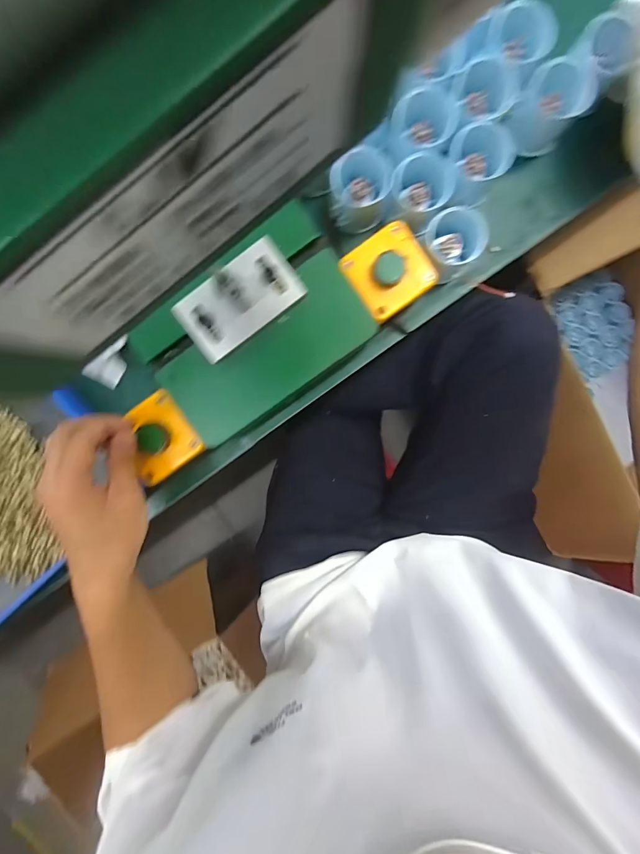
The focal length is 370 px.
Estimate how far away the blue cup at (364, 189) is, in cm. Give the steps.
Edge pixels: (360, 144), (360, 234)
Actual size: about 8.5 cm
Size in pixels = 234 - 144 = 90 px
Depth = focal length * actual size / size in pixels = 370 * 8.5 / 90 = 34.9 cm
